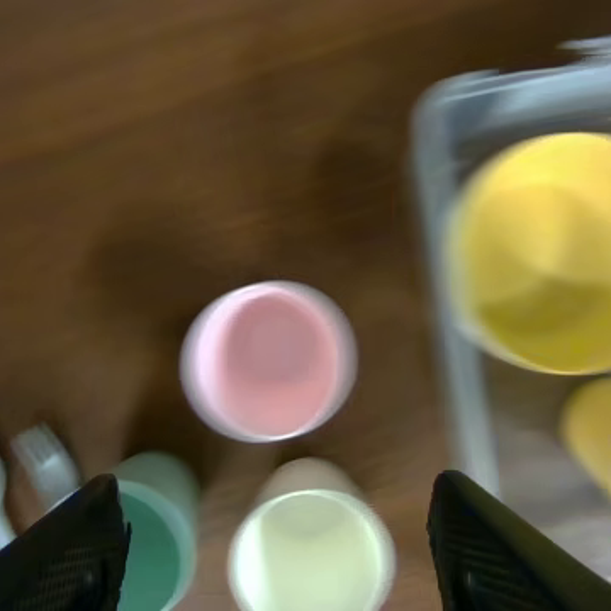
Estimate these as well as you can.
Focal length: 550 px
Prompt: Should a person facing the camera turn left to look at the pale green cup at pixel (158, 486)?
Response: No.

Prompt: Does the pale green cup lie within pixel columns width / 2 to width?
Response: No.

